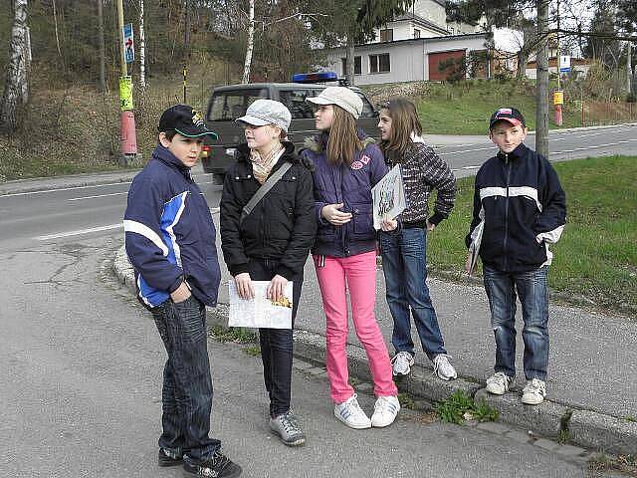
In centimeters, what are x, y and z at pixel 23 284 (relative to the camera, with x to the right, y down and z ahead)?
(-331, 51, 805)

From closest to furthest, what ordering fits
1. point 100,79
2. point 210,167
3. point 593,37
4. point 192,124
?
point 192,124 < point 593,37 < point 210,167 < point 100,79

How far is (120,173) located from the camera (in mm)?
20797

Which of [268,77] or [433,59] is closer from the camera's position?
[268,77]

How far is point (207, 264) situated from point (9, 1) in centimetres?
2808

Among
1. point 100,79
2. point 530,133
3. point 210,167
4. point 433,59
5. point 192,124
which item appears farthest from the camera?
point 433,59

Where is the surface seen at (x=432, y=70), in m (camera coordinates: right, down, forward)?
(8.56, -12.68, 54.00)

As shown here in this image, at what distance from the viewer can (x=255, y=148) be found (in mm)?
3900

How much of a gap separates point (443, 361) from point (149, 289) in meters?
2.15

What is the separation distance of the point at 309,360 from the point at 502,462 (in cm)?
203

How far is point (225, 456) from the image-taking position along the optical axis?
370 centimetres

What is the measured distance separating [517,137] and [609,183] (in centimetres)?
863

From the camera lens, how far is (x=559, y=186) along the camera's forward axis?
166 inches

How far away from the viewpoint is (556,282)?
6824 millimetres

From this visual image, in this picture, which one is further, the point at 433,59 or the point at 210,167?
the point at 433,59

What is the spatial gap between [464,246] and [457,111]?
37714 millimetres

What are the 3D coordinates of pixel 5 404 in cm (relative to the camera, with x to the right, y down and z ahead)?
(-203, 108, 467)

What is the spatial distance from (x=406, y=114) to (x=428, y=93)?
1756 inches

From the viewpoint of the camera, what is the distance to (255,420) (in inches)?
173

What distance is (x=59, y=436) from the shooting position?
13.7ft

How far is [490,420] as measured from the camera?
4.35 meters

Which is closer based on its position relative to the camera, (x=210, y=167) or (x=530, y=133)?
(x=210, y=167)

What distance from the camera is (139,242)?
336 centimetres
